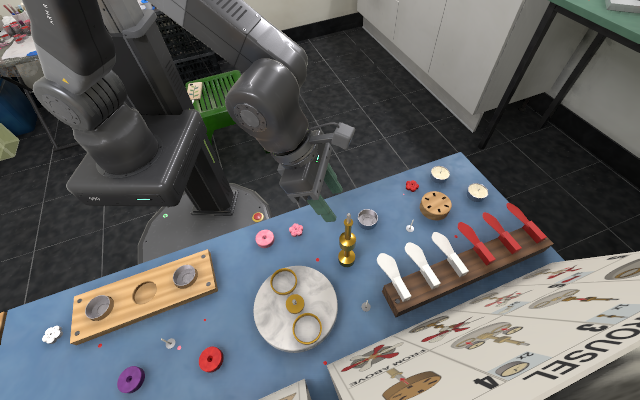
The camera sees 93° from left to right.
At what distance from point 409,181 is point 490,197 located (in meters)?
0.16

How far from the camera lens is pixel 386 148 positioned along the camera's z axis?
5.996ft

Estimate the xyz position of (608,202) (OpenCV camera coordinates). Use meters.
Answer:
(1.440, 0.012, 1.534)

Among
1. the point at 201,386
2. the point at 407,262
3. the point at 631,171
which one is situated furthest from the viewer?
the point at 631,171

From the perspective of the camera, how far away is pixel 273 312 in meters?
0.49

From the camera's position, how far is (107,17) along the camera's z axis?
674mm

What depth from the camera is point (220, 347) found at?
48.1 centimetres

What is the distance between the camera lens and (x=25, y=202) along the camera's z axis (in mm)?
1716

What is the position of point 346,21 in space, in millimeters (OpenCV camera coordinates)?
(228, -1536, 2645)

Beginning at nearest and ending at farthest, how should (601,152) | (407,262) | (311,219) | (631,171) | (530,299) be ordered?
(530,299) < (407,262) < (311,219) < (631,171) < (601,152)

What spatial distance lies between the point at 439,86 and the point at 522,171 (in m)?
0.75

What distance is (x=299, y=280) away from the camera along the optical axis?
520mm

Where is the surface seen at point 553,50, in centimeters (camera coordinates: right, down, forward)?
(119.6, -76.6, 157.5)

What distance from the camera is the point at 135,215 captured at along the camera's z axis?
1.63 metres

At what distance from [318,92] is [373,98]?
0.39 metres

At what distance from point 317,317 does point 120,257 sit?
1.40 meters

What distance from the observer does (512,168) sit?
66.60 inches

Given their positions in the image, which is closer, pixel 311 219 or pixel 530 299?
pixel 530 299

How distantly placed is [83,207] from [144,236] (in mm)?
720

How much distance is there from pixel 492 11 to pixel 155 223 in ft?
5.81

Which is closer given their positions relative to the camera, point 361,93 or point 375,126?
point 375,126

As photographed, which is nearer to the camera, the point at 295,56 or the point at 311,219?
the point at 295,56

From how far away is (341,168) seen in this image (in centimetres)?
175.2
